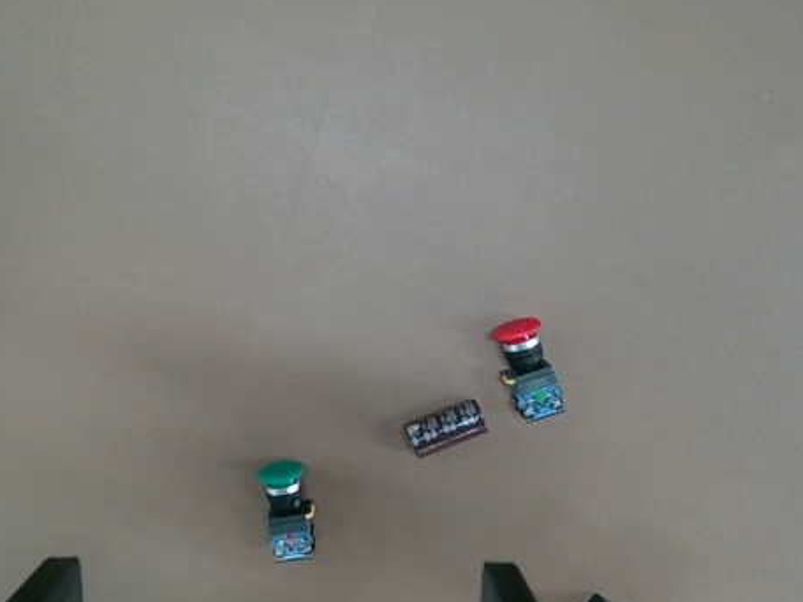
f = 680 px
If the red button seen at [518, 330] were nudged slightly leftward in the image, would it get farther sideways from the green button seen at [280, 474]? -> no
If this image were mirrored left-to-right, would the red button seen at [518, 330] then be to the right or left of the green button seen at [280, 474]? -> left
